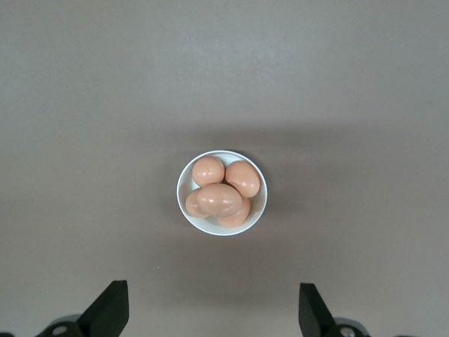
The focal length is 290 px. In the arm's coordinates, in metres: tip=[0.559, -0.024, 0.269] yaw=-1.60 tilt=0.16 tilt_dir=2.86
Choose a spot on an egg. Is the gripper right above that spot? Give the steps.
Egg: at (217, 199)
Spot straight below the gripper: (231, 184)
Error right in the picture ≈ -0.018 m
Error up in the picture ≈ -0.014 m
Picture right, in the arm's axes = (cos(yaw), sin(yaw)) = (cos(-1.60), sin(-1.60)) = (-0.029, -1.000)
Picture up, in the arm's axes = (-sin(yaw), cos(yaw)) = (1.000, -0.029)
Move = error right × picture right + error up × picture up = -0.018 × (-0.029, -1.000) + (-0.014) × (1.000, -0.029) = (-0.013, 0.018) m
New position = tip + move = (0.559, -0.024) + (-0.013, 0.018) = (0.546, -0.006) m
Length of the move = √((-0.013)² + 0.018²) = 0.022 m
Lined up (within 0.02 m)? 0.022 ≥ 0.02, so no
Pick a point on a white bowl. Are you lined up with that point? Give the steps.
White bowl: at (209, 225)
Spot straight below the gripper: (231, 184)
Error right in the picture ≈ -0.033 m
Error up in the picture ≈ -0.065 m
Picture right, in the arm's axes = (cos(yaw), sin(yaw)) = (cos(-1.60), sin(-1.60)) = (-0.029, -1.000)
Picture up, in the arm's axes = (-sin(yaw), cos(yaw)) = (1.000, -0.029)
Move = error right × picture right + error up × picture up = -0.033 × (-0.029, -1.000) + (-0.065) × (1.000, -0.029) = (-0.064, 0.035) m
New position = tip + move = (0.559, -0.024) + (-0.064, 0.035) = (0.495, 0.011) m
Length of the move = √((-0.064)² + 0.035²) = 0.073 m
Lined up (within 0.02 m)? 0.073 ≥ 0.02, so no
